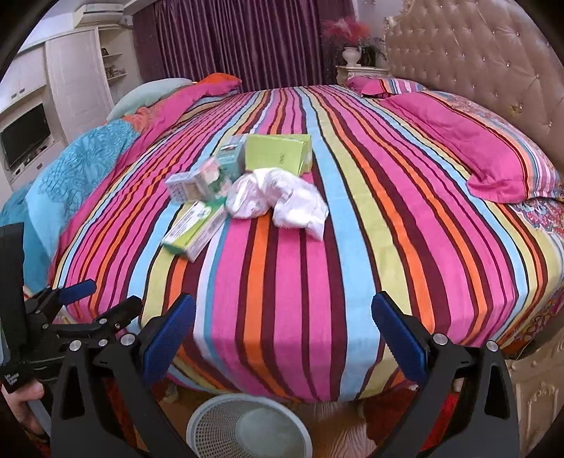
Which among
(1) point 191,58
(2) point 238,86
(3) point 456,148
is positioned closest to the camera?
(3) point 456,148

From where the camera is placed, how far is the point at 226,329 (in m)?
0.192

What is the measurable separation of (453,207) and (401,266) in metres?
0.162

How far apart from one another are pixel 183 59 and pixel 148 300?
3220 mm

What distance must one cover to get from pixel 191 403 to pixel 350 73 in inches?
86.44

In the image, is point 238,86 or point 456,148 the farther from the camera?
point 238,86

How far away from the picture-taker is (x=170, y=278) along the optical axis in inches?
9.25

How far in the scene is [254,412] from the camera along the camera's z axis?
438mm

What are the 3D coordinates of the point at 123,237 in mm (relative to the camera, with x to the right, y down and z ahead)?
(-286, 9, 305)

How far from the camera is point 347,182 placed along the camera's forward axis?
32.5 centimetres

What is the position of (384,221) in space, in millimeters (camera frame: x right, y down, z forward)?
(126, -14, 256)

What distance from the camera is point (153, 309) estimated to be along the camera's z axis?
0.694ft

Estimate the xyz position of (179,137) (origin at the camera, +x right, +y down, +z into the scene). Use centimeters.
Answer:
(-38.2, -34.3, 66.0)

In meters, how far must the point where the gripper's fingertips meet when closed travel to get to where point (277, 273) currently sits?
0.094

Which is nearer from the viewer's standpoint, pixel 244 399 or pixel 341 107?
pixel 244 399

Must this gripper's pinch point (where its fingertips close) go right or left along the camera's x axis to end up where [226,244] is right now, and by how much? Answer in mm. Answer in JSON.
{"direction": "left", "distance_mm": 74}

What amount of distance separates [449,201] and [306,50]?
2780 millimetres

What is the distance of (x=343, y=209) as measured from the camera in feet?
0.926

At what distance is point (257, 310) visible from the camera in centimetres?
20.0

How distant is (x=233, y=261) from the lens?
241mm

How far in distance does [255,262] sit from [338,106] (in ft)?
2.423

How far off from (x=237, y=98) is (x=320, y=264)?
136.0 cm

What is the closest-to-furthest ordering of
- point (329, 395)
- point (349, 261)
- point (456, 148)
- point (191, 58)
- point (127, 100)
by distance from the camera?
point (349, 261) < point (329, 395) < point (456, 148) < point (127, 100) < point (191, 58)

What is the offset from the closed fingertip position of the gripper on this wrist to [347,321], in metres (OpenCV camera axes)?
(0.056, 0.046, 0.054)

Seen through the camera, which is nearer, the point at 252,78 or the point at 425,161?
the point at 425,161

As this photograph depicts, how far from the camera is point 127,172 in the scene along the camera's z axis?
0.532 meters

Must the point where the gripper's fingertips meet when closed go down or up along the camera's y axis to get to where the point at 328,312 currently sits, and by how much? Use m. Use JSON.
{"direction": "down", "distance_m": 0.039}
